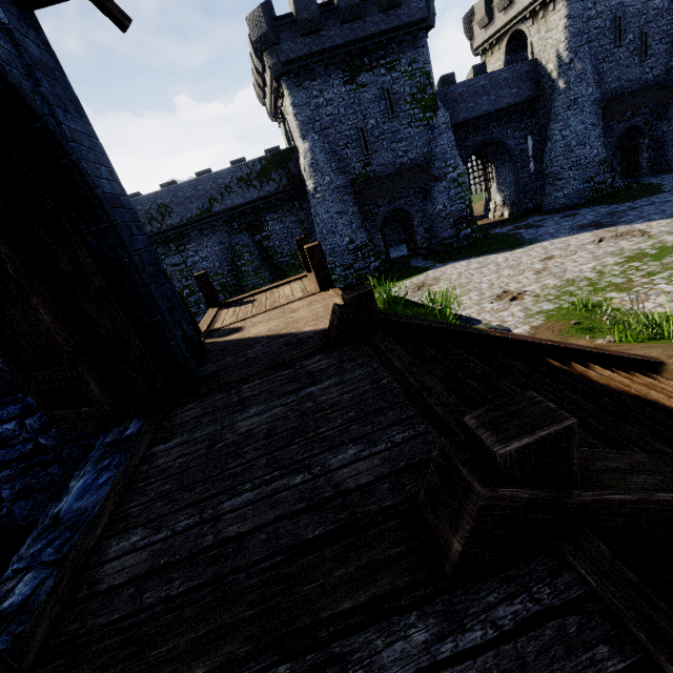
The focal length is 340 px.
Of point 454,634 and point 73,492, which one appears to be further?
point 73,492

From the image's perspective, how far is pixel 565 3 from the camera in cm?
2277

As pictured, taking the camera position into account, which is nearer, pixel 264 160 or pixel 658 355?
pixel 658 355

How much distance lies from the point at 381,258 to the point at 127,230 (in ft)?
73.8

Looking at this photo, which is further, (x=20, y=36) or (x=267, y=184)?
(x=267, y=184)

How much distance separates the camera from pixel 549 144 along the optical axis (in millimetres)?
26891

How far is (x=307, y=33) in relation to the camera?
19891 millimetres

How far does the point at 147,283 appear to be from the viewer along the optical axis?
13.0ft

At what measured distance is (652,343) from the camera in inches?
291

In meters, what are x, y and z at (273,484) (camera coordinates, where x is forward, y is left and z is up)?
(2.42, 0.45, -1.06)

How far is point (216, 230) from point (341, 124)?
38.5 feet

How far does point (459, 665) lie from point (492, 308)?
531 inches

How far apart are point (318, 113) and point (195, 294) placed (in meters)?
16.0

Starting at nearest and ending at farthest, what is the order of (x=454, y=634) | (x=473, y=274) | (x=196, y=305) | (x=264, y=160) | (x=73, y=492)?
(x=454, y=634)
(x=73, y=492)
(x=473, y=274)
(x=264, y=160)
(x=196, y=305)

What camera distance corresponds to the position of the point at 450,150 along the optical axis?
24.0 m

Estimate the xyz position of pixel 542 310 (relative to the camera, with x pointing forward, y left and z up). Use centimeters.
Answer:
(1188, -725, 91)

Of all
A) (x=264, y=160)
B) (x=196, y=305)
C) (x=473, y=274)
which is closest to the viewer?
(x=473, y=274)

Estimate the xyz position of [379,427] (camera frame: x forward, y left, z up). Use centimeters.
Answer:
(263, -33, -71)

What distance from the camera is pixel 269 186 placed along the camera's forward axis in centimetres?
2514

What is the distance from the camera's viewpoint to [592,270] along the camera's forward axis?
1357 centimetres

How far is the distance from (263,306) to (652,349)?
8155 millimetres

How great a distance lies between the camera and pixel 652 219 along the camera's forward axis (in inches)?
661

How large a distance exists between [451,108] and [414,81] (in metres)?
5.13
